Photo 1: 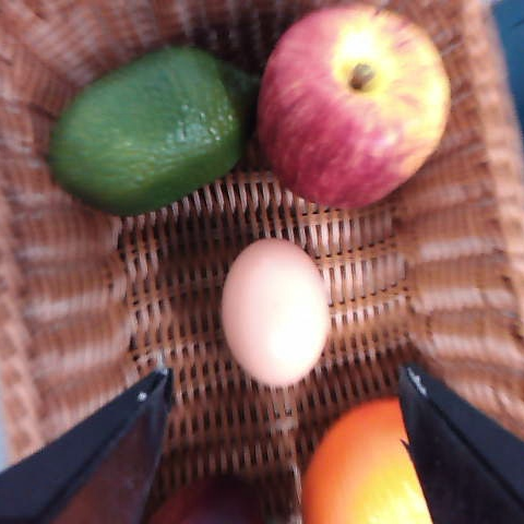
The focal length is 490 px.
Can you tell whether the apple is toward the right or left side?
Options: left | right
right
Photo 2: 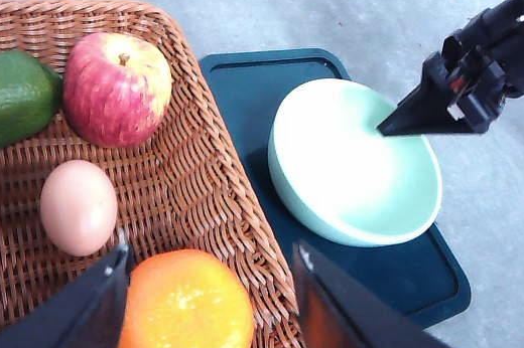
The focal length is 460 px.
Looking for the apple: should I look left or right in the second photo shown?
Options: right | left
left
